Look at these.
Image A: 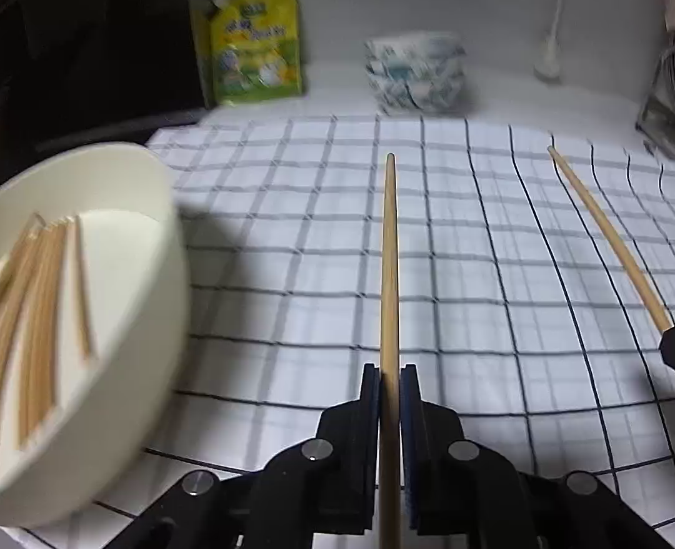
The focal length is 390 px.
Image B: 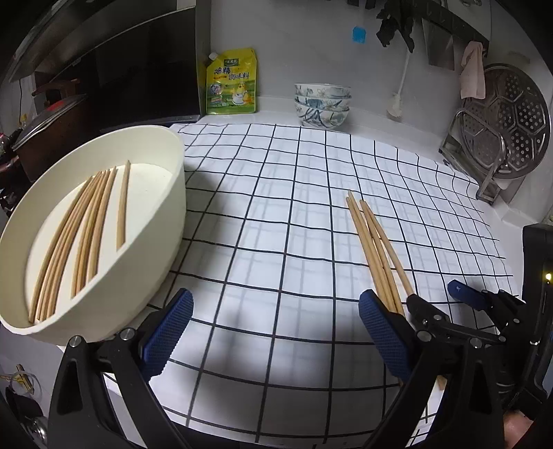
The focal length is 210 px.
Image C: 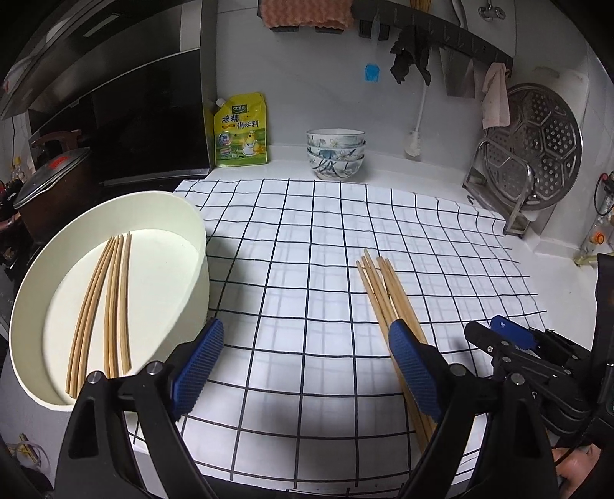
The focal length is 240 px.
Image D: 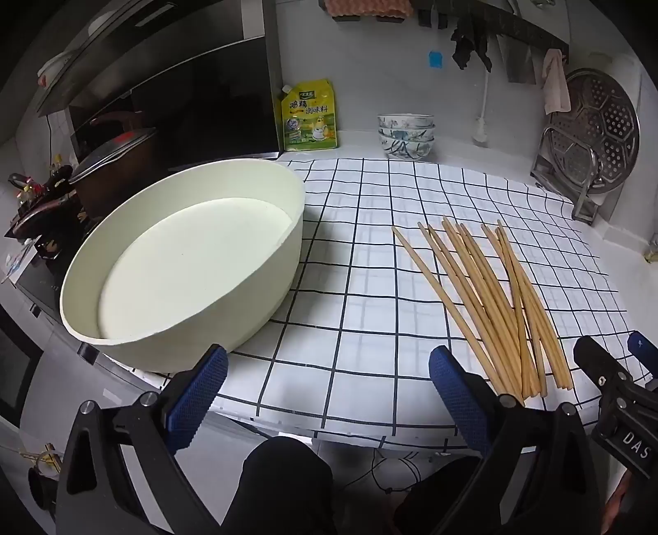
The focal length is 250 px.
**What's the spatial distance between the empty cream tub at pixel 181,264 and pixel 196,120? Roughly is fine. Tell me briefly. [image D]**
46 centimeters

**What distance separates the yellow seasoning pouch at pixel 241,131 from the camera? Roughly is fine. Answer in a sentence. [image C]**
It's roughly 47 centimeters from the lens.

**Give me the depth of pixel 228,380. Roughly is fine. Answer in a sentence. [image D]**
That's 17 centimeters.

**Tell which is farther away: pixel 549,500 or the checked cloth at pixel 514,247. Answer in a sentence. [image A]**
The more distant is the checked cloth at pixel 514,247.

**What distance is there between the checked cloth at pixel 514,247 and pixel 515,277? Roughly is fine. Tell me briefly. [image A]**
Around 3 centimeters.

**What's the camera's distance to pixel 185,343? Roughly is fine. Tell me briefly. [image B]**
13 centimeters from the camera.

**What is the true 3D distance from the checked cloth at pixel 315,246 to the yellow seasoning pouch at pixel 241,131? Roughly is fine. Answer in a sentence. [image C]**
It comes to 36 centimeters.

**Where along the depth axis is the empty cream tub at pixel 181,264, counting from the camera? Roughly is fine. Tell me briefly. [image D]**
Looks like 24 centimeters.

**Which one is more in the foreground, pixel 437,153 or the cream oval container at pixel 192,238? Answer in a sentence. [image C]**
I'd say the cream oval container at pixel 192,238.

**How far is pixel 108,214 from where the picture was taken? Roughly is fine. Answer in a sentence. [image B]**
That's 19 centimeters.

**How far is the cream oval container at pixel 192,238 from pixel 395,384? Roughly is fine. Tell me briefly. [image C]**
Close to 27 centimeters.

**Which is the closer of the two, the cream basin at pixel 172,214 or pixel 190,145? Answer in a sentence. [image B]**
The cream basin at pixel 172,214 is the nearer one.

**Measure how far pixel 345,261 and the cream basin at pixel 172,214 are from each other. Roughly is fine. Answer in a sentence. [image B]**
It comes to 16 centimeters.

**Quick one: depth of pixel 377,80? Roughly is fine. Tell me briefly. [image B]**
Close to 37 centimeters.

